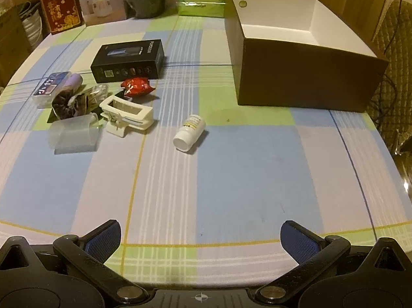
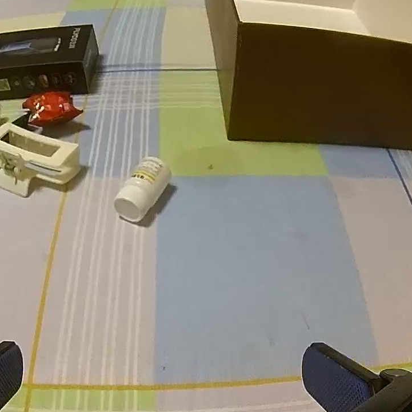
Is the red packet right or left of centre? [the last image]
Left.
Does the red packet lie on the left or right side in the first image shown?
Left.
